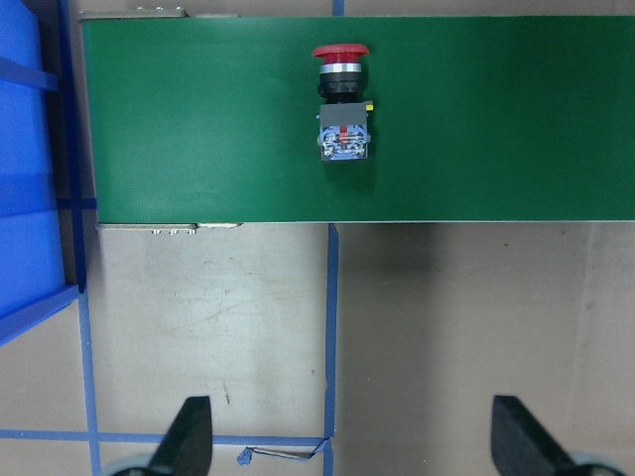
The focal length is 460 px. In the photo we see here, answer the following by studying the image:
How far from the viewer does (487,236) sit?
0.427 metres

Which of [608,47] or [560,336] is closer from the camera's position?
[608,47]

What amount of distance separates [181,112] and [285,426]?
314 millimetres

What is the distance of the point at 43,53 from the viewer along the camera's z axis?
403mm

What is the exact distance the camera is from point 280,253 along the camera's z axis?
432mm

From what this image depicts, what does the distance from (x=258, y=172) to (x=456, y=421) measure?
1.034 feet

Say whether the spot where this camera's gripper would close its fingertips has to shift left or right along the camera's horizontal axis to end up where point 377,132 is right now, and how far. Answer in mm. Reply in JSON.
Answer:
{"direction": "right", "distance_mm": 31}

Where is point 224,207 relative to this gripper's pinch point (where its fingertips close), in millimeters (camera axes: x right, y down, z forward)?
(-87, -83, 198)

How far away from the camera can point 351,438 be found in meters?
0.463

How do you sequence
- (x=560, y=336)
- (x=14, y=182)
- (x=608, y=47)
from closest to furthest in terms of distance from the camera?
(x=608, y=47)
(x=14, y=182)
(x=560, y=336)

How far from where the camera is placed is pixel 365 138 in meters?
0.336

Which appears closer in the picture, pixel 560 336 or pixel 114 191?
pixel 114 191

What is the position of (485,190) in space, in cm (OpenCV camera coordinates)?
(12.8, -3.8, 35.5)

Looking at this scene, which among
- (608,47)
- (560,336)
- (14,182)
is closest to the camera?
(608,47)

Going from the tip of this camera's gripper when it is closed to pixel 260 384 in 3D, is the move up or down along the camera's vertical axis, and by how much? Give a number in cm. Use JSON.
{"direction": "down", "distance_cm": 8.5}

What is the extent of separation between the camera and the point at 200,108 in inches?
13.66

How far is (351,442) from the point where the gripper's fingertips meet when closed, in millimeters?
338

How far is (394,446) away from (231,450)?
0.540ft

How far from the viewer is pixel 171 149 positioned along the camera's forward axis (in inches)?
13.86

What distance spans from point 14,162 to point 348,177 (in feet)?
0.865

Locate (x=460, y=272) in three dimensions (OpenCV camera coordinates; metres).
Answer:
(0.132, 0.030, 0.433)

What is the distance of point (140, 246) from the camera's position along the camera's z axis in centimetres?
43.2

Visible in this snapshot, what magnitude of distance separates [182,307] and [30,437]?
0.214 metres

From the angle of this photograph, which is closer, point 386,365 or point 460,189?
point 460,189

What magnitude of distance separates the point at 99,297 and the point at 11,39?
23.0 cm

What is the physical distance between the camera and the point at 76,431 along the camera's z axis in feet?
1.524

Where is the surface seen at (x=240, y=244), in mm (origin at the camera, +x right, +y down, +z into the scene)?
(-74, 4, 431)
